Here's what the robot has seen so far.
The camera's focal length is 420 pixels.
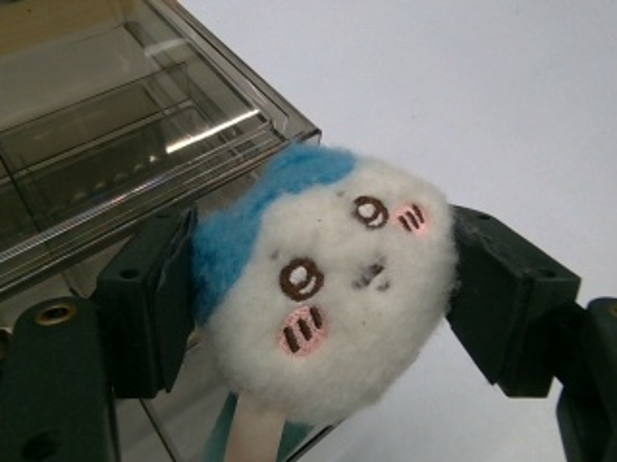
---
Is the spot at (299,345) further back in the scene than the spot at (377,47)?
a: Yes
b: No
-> b
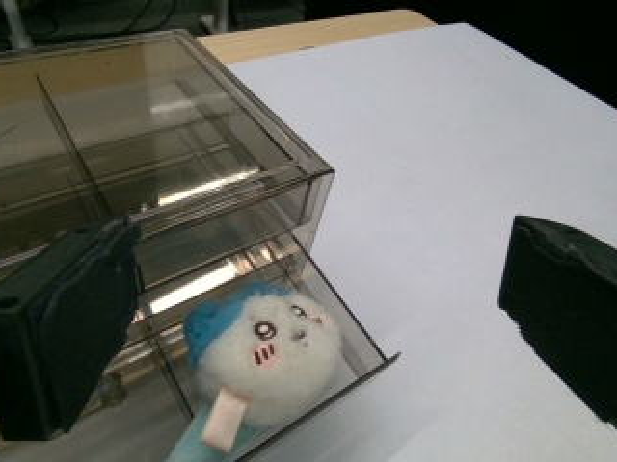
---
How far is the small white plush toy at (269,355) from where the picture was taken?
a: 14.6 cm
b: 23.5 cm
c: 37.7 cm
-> a
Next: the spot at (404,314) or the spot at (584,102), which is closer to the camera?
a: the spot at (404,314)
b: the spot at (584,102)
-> a
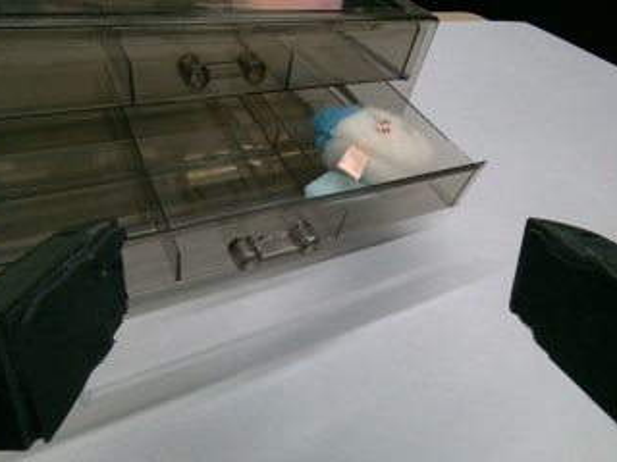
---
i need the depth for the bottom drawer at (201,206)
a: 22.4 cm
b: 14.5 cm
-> a
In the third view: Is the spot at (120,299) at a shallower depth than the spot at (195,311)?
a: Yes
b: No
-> a
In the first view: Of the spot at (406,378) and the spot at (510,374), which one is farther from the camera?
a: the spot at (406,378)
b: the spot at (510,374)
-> a
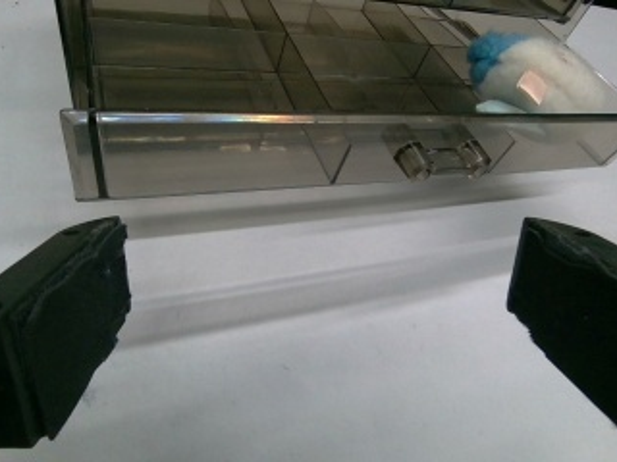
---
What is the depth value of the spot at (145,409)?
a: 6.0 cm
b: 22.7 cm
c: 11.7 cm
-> c
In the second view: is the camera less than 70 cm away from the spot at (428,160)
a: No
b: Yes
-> b
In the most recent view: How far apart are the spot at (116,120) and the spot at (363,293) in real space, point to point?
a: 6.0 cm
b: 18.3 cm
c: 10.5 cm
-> c
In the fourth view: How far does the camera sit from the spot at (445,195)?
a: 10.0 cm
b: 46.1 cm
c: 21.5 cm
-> c
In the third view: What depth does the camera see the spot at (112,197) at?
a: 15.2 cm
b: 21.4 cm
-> b
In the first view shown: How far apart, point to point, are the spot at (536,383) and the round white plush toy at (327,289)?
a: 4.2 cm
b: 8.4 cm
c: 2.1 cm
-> a
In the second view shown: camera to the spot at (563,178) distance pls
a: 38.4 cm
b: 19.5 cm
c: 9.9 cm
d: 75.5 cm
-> a
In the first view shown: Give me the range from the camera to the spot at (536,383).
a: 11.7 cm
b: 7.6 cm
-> b
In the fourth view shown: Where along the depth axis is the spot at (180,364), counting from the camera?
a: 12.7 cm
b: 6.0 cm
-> a
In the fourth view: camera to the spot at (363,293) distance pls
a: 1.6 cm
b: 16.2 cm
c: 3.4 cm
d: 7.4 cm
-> b
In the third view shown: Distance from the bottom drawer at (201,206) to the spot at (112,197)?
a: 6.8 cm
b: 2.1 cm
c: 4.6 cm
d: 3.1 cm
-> c
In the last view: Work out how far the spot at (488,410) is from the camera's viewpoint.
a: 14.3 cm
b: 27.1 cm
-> a
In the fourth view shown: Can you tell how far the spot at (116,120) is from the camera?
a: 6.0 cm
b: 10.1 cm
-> b
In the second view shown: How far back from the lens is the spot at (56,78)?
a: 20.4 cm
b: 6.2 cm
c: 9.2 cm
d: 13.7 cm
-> a
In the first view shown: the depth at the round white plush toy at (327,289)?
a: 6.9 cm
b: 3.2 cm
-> a
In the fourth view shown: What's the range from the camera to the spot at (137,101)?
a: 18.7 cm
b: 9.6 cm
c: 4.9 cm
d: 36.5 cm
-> a
